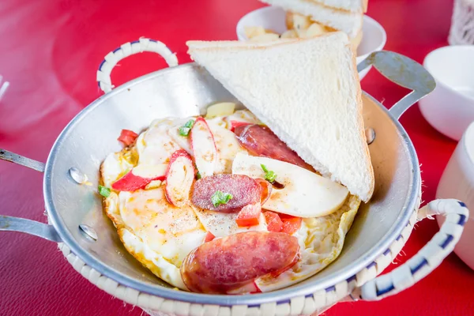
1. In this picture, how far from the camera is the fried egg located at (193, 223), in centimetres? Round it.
About 23 centimetres
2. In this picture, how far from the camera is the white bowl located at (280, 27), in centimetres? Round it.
About 40 centimetres
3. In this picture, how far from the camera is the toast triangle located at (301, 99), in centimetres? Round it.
About 26 centimetres
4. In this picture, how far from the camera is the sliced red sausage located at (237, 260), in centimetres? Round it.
About 20 centimetres
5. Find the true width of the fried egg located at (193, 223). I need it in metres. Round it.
About 0.11 metres
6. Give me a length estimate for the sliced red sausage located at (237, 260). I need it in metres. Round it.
About 0.05 metres
